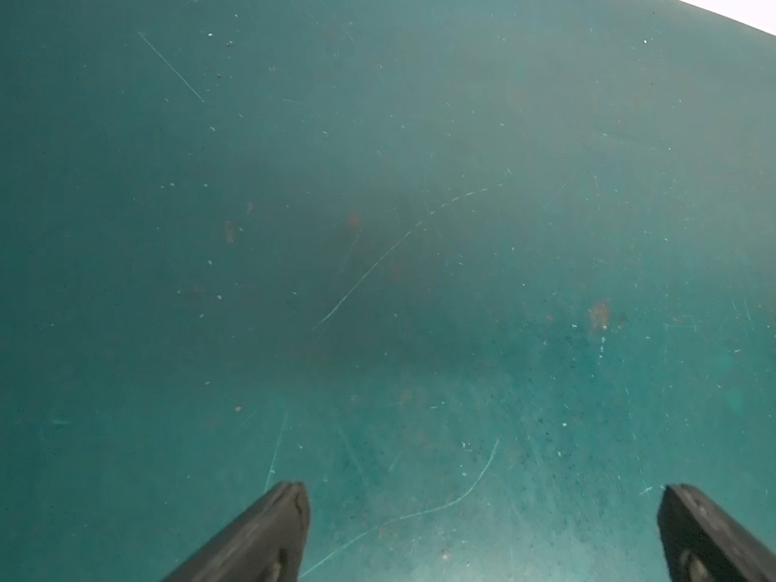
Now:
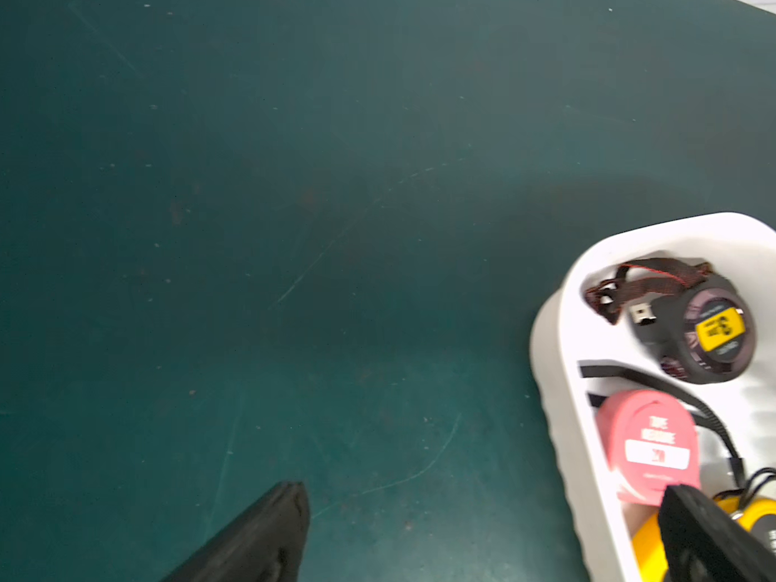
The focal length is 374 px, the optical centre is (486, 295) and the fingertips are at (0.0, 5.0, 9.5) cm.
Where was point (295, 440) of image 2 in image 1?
[335, 461]
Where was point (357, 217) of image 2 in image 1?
[401, 239]
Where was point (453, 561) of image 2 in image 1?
out of view
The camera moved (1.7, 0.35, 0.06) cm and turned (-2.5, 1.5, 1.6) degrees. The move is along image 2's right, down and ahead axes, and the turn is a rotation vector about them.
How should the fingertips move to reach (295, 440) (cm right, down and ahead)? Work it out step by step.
Same point in image 1: (335, 461)
Lens distortion: small
With the camera's turn undone = (335, 461) rotated by (2.5, -1.5, -1.6) degrees = (331, 448)
Parallax in x = 331 - 295 = 36 px
Pixels from centre = 331 - 486 = -155 px
Depth = (focal length × move right - pixels from centre × move ahead) / parallax = (374 × 1.7 - (-155) × 0.06) / 36 = (635.8 - (-9.3)) / 36 = 645.1 / 36 = 17.9 cm
Right of the camera ≈ -9.1 cm
Down from the camera ≈ 6.5 cm
From the fingertips = (right, down, depth) - fingertips = (-9.1, 6.5, 17.9) - (0.0, 5.0, 9.5) = (-9.1, 1.5, 8.4) cm
If I closed now, would that point be between the fingertips? no
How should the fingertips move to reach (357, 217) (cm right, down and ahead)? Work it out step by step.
Same point in image 1: (401, 239)
Lens distortion: small
With the camera's turn undone = (401, 239) rotated by (2.5, -1.5, -1.6) degrees = (388, 224)
Parallax in x = 388 - 357 = 31 px
Pixels from centre = 388 - 486 = -98 px
Depth = (focal length × move right - pixels from centre × move ahead) / parallax = (374 × 1.7 - (-98) × 0.06) / 31 = (635.8 - (-5.88)) / 31 = 641.68 / 31 = 20.7 cm
Right of the camera ≈ -7.1 cm
Down from the camera ≈ -4.0 cm
From the fingertips = (right, down, depth) - fingertips = (-7.1, -4.0, 20.7) - (0.0, 5.0, 9.5) = (-7.1, -9.0, 11.2) cm
If I closed now, would that point be between the fingertips? no
